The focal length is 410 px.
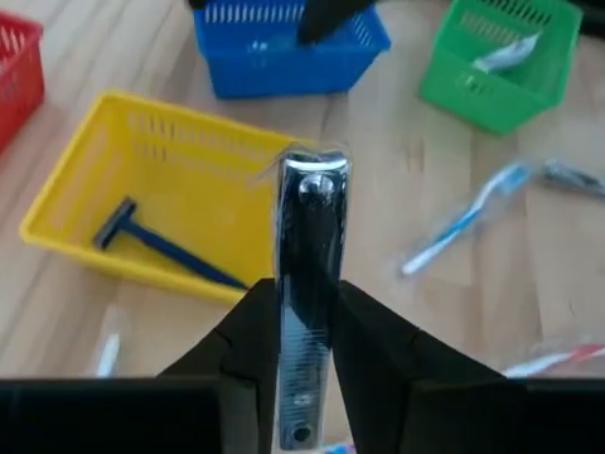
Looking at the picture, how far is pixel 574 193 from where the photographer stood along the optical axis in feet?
1.247

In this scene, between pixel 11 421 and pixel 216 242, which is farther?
pixel 216 242

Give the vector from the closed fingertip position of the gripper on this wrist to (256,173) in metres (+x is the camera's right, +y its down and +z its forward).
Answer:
(-0.034, -0.058, 0.180)

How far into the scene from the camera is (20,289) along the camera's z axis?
9.37 inches

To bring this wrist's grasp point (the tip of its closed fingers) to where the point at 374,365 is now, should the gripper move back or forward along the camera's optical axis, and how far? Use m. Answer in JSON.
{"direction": "back", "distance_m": 0.039}

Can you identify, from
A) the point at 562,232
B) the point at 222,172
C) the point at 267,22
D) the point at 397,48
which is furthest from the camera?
the point at 397,48

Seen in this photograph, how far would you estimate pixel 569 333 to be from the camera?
312mm

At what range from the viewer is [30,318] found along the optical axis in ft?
0.761

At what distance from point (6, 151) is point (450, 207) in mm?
343

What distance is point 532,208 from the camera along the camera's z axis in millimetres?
362

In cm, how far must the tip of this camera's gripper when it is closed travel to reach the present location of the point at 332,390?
16.6

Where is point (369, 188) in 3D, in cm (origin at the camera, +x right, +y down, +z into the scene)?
(5.3, -3.1, 33.3)

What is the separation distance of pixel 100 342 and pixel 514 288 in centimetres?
29.5

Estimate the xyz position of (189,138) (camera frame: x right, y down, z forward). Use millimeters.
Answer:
(-77, -60, 272)

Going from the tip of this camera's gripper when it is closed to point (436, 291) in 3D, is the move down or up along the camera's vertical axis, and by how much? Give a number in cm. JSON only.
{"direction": "down", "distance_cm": 2.7}

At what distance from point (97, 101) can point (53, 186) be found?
6.4cm

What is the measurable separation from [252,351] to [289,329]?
32 mm

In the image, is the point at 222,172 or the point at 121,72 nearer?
the point at 222,172

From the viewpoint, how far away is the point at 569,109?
43.4 cm

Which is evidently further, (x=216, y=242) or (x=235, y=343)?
(x=216, y=242)

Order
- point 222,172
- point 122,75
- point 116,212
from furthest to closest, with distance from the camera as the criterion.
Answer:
point 122,75
point 222,172
point 116,212

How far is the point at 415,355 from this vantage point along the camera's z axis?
2.63 inches

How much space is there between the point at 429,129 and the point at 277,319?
0.333 meters

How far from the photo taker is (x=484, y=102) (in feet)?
1.201

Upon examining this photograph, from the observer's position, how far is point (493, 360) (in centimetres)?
28.9

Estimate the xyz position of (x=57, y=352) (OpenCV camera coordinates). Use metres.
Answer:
(-0.145, 0.074, 0.227)

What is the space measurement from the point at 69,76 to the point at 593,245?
0.456m
